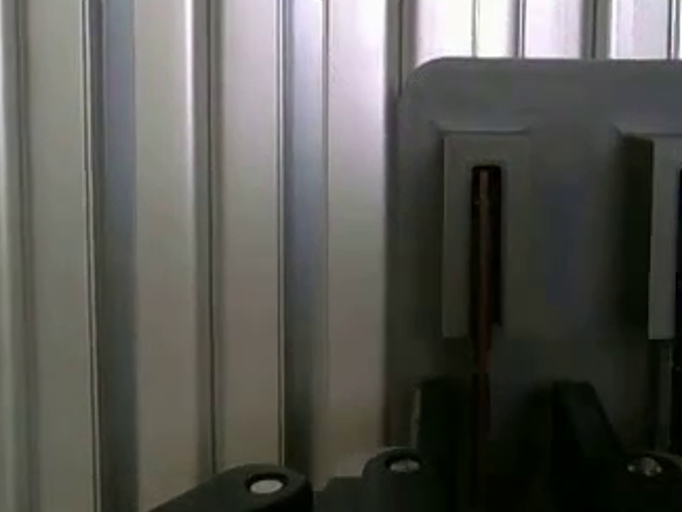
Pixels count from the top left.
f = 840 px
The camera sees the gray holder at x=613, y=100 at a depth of 15.5 cm.
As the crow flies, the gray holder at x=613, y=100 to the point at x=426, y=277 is 5.1 cm.
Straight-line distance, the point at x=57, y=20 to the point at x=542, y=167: 10.4 cm.
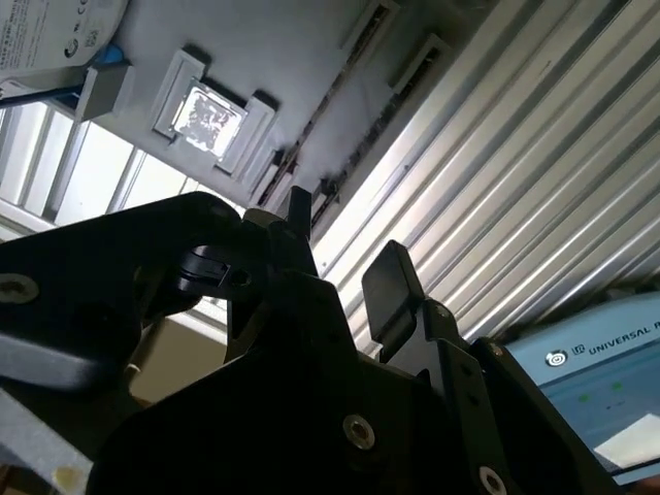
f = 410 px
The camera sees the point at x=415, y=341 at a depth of 11.1 cm.
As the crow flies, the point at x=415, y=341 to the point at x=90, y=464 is 7.9 cm.
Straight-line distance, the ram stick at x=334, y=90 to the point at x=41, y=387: 22.7 cm.
